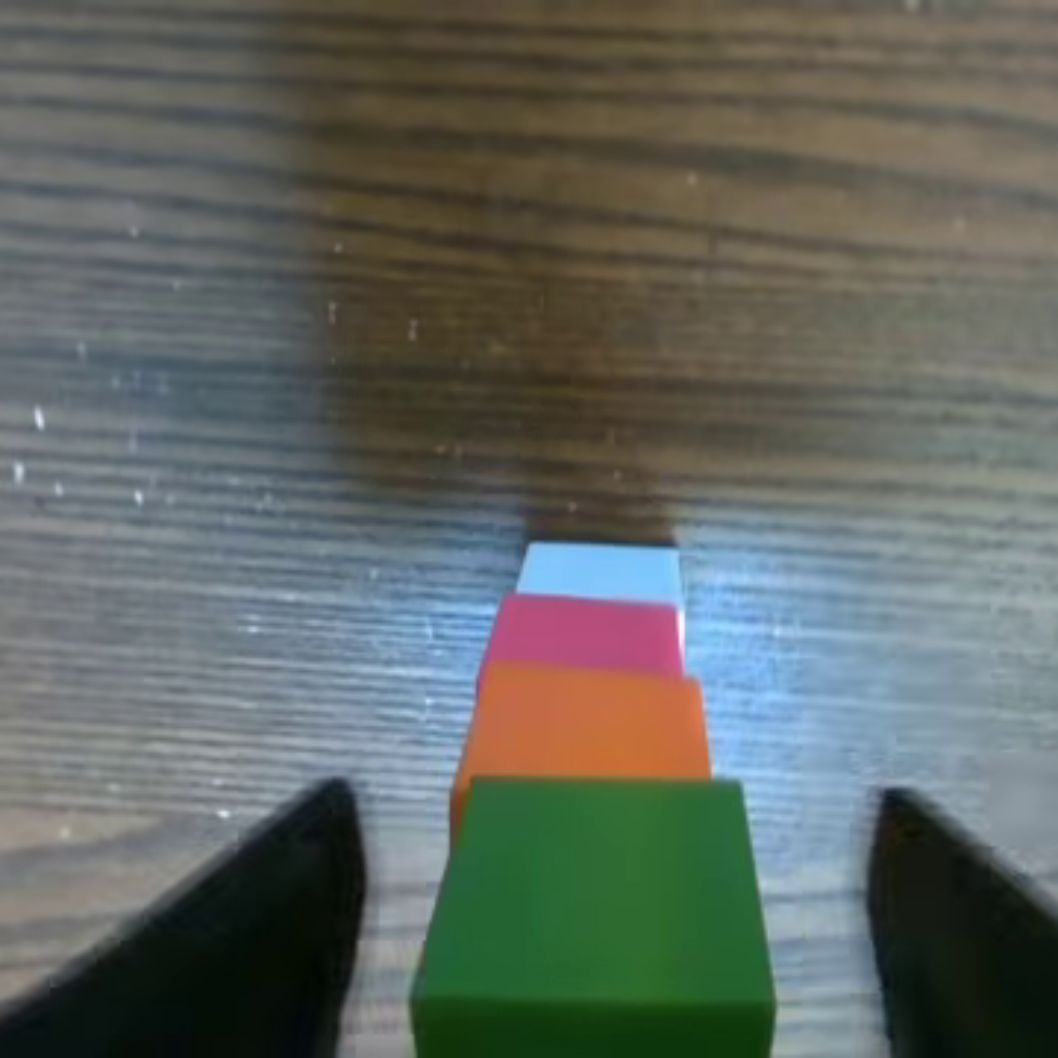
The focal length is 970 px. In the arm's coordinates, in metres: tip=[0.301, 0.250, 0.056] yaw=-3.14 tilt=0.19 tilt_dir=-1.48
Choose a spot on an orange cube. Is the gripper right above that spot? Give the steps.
Orange cube: at (592, 724)
Spot straight below the gripper: (624, 589)
Offset right in the picture ≈ -0.002 m
Offset up in the picture ≈ 0.009 m (as if seen from straight overhead; perspective puts the point's pixel below the landing spot)
Picture right, in the arm's axes = (cos(yaw), sin(yaw)) = (cos(-3.14), sin(-3.14)) = (-1.000, -0.002)
Picture up, in the arm's axes = (-sin(yaw), cos(yaw)) = (0.002, -1.000)
Move = offset right * picture right + offset up * picture up = -0.002 * (-1.000, -0.002) + 0.009 * (0.002, -1.000) = (0.002, -0.009) m
Target = tip + move = (0.301, 0.250) + (0.002, -0.009) = (0.303, 0.241) m
Length of the move = sqrt(0.002^2 + (-0.009)^2) = 0.009 m
Lined up (within 0.02 m)? 0.009 < 0.02, so yes
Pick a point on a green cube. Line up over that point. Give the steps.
Green cube: at (592, 894)
Spot straight below the gripper: (624, 589)
Offset right in the picture ≈ -0.001 m
Offset up in the picture ≈ 0.010 m (as if seen from straight overhead; perspective puts the point's pixel below the landing spot)
Picture right, in the arm's axes = (cos(yaw), sin(yaw)) = (cos(-3.14), sin(-3.14)) = (-1.000, -0.002)
Picture up, in the arm's axes = (-sin(yaw), cos(yaw)) = (0.002, -1.000)
Move = offset right * picture right + offset up * picture up = -0.001 * (-1.000, -0.002) + 0.010 * (0.002, -1.000) = (0.001, -0.010) m
Target = tip + move = (0.301, 0.250) + (0.001, -0.010) = (0.302, 0.240) m
Length of the move = sqrt(0.001^2 + (-0.010)^2) = 0.010 m
Lined up before moving (within 0.02 m)? 0.010 < 0.02, so yes
